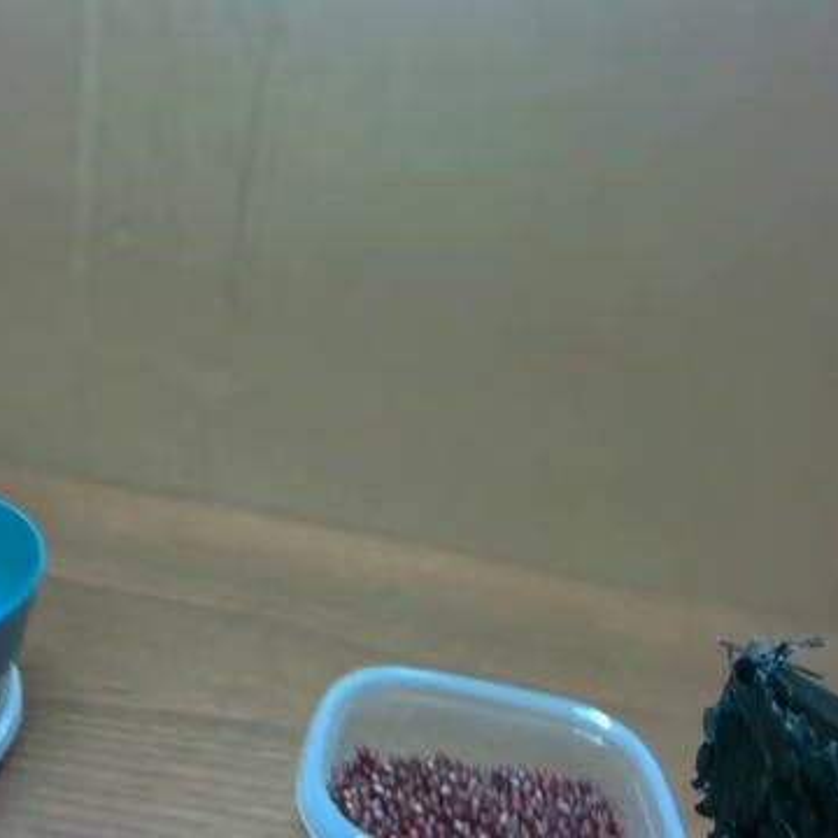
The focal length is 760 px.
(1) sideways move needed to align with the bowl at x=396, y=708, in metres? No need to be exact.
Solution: Right: 0.02 metres.
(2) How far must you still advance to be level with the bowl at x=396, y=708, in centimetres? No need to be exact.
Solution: 21 centimetres.
